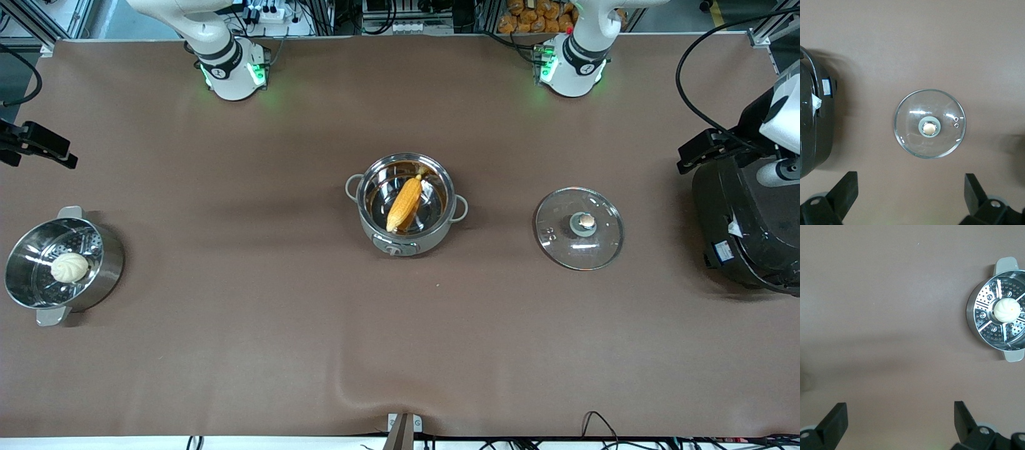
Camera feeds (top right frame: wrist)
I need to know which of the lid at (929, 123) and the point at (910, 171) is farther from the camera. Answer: The point at (910, 171), by depth.
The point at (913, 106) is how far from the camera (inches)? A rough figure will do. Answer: I'd say 24 inches.
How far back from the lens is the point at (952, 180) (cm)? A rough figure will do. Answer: Roughly 64 centimetres.
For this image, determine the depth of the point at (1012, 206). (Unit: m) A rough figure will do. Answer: The camera is 0.63 metres from the point at (1012, 206).
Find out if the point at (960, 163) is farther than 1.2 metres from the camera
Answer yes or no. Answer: No.
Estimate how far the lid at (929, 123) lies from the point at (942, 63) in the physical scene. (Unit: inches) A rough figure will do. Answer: Roughly 8 inches.
